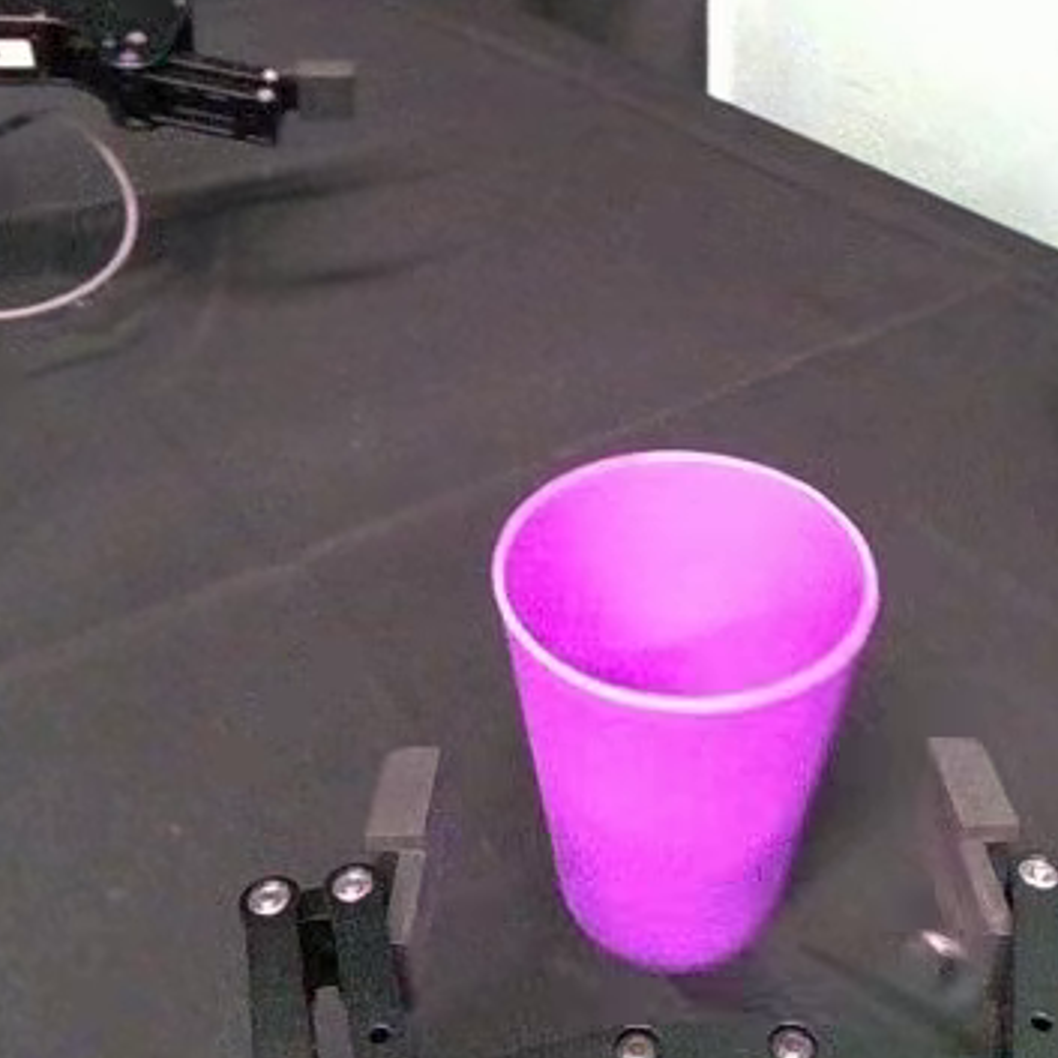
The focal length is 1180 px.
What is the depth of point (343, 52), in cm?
72.1
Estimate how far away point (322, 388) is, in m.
0.40
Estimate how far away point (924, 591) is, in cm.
31.5
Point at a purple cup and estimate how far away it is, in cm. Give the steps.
Pixel: (690, 597)
Endpoints: (656, 454), (762, 924)
Span in the image = sqrt((762 - 656)^2 + (924 - 454)^2) = 482 px
Real span: about 9.1 cm
Distance from the camera = focal length * real span / span in the image = 1180 * 9.1 / 482 = 22.3 cm
